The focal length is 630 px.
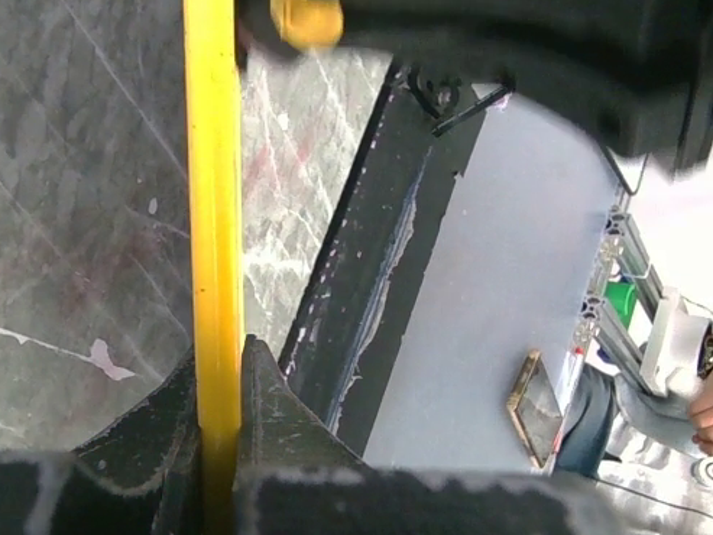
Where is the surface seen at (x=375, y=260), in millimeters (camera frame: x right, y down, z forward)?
(12, -5, 472)

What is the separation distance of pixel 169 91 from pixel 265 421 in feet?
0.860

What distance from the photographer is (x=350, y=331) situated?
1.511ft

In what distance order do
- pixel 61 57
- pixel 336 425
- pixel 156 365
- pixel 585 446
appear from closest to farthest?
1. pixel 61 57
2. pixel 156 365
3. pixel 336 425
4. pixel 585 446

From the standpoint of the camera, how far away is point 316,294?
42.7 centimetres

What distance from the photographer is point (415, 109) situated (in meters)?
0.484

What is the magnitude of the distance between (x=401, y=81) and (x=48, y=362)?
0.316m

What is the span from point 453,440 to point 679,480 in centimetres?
71.6

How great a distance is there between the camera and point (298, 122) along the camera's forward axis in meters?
0.391

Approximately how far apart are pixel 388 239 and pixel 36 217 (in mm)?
273

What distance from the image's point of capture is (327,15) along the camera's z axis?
18.4cm

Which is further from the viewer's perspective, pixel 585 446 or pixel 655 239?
pixel 585 446

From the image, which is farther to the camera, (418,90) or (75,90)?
(418,90)

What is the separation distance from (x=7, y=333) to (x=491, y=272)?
0.464 m

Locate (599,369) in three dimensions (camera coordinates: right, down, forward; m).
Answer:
(0.396, 0.169, 1.097)

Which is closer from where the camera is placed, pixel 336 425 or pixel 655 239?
pixel 336 425

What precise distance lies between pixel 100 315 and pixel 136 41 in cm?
13.6

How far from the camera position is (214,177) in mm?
94

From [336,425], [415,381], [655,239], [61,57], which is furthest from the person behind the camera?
[655,239]

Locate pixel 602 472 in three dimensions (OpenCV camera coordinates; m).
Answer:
(0.431, 0.364, 1.174)

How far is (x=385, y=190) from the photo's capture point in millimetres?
471

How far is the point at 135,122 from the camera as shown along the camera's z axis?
0.978 ft

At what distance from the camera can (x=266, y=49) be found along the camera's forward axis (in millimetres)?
183
